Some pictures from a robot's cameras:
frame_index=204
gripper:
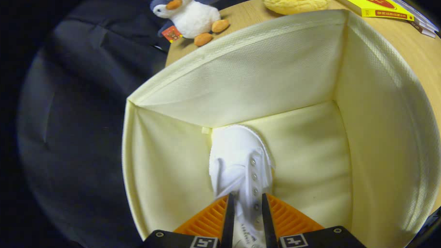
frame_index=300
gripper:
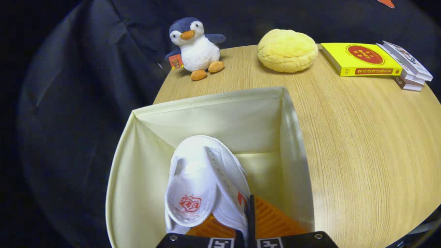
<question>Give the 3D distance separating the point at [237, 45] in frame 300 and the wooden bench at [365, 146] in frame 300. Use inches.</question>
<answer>~25.4 in</answer>
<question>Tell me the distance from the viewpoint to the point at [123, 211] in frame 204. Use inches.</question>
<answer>~18.3 in</answer>
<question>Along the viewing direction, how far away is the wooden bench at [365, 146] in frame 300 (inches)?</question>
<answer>~8.6 in</answer>
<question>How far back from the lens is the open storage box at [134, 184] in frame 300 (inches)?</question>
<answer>~6.7 in</answer>
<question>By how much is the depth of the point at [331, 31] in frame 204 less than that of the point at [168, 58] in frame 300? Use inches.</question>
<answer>14.3 in</answer>
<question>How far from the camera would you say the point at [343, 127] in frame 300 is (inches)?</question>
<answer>~10.2 in</answer>
